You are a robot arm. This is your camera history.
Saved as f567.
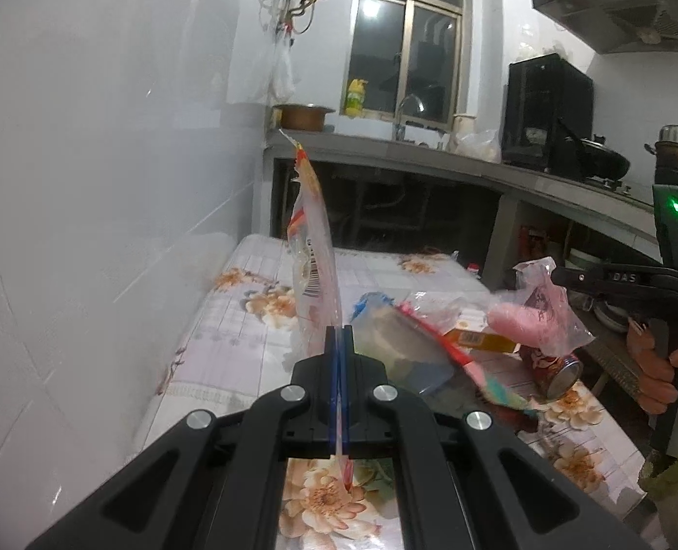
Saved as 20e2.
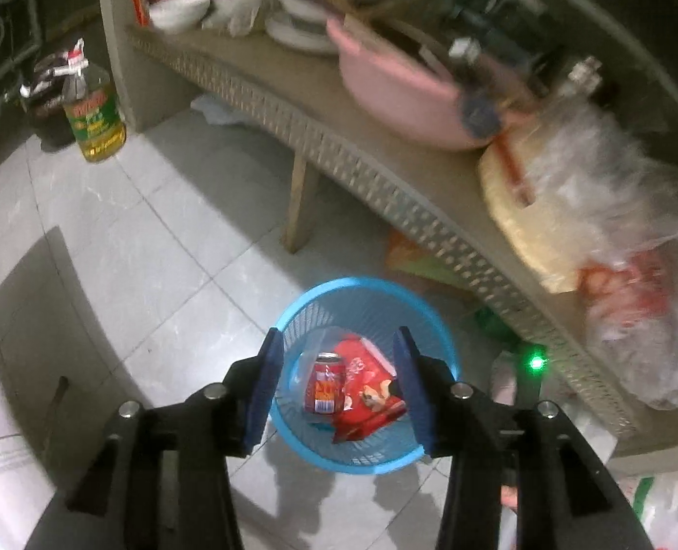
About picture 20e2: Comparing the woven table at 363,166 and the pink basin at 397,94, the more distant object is the woven table.
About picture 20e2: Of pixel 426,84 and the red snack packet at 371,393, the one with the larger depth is the red snack packet at 371,393.
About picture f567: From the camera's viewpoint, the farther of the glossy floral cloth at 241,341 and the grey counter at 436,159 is the grey counter.
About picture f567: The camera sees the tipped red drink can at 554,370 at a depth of 11.7 inches.
